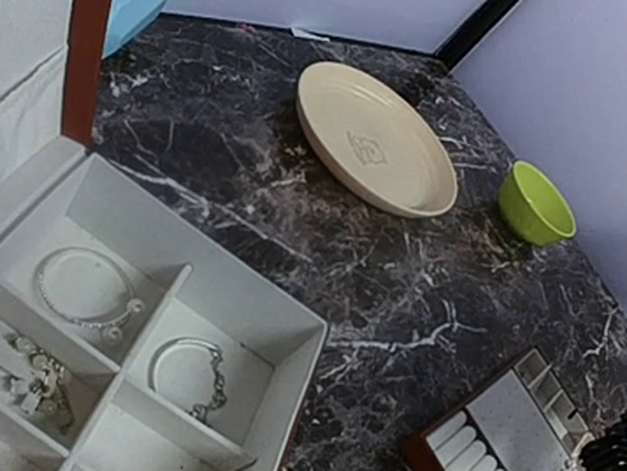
Question: Estimate the distance between the camera and the surface at (115, 461).
A. 46.5cm B. 27.9cm
Answer: B

Question: Distance of the surface at (573, 306) from the lens?
A. 40.8cm B. 68.9cm C. 196.3cm D. 116.3cm
Answer: B

Question: I'm wondering how far the surface at (541, 394) is from the surface at (71, 32).
A. 22.4cm B. 32.2cm C. 15.6cm D. 46.4cm
Answer: D

Question: please estimate depth for the surface at (541, 394)
A. 49.9cm B. 77.6cm
Answer: A

